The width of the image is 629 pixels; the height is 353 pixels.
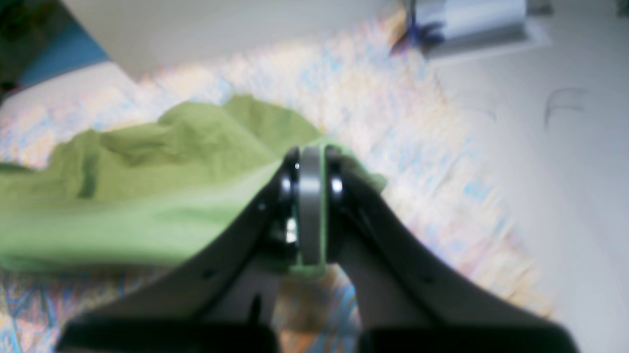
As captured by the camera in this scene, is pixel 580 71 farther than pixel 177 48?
No

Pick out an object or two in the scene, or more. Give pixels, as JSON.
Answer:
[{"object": "t-shirt", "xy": [146, 196]}]

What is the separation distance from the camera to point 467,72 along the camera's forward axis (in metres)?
0.419

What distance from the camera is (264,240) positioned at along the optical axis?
0.241ft

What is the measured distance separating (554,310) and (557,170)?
15.8cm

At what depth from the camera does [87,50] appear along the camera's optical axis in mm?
780

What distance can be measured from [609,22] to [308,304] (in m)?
0.623

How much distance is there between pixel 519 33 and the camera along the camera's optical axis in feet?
1.461

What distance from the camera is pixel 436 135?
36.8 cm

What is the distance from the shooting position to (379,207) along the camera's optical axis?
81 millimetres

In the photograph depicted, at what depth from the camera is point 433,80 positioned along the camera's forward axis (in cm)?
42.5

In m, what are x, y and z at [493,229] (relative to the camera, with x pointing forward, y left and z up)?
(0.287, -0.189, -0.057)

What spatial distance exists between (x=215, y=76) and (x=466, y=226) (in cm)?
52.9

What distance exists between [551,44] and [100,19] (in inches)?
32.61

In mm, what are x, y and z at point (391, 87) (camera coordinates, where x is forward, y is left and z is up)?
(438, -123, 143)

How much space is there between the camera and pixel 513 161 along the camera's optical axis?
324 mm

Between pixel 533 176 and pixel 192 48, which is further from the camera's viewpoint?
pixel 192 48

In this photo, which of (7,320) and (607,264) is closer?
(607,264)
